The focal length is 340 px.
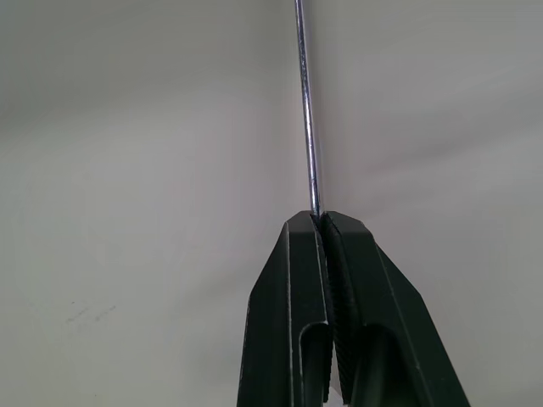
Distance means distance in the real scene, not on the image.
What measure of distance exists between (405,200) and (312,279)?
6.2 cm

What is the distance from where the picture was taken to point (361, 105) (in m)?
0.109

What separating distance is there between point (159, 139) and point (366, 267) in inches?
2.98

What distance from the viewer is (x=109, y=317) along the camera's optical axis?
4.27 inches

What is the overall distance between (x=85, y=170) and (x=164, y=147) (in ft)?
0.085

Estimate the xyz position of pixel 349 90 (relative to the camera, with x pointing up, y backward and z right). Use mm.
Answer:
(37, -108, 26)

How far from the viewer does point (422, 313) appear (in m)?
0.062

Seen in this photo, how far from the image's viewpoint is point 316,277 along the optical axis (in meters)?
0.066

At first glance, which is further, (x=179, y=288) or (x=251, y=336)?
(x=179, y=288)

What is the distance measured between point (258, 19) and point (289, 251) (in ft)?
0.251

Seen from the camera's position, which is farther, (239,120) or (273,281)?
(239,120)

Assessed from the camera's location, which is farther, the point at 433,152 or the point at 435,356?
the point at 433,152

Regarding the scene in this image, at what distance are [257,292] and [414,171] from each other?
76 millimetres

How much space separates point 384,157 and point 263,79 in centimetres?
4.7

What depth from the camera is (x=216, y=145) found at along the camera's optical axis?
4.22 inches

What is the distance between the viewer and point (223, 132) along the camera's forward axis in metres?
0.107

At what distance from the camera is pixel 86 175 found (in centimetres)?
10.6

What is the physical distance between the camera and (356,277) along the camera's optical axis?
65mm

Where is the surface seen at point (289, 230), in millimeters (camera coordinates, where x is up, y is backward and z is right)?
(-6, -80, 5)

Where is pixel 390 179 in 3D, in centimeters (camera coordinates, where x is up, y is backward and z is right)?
(0.8, -11.1, 4.1)

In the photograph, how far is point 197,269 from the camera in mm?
108
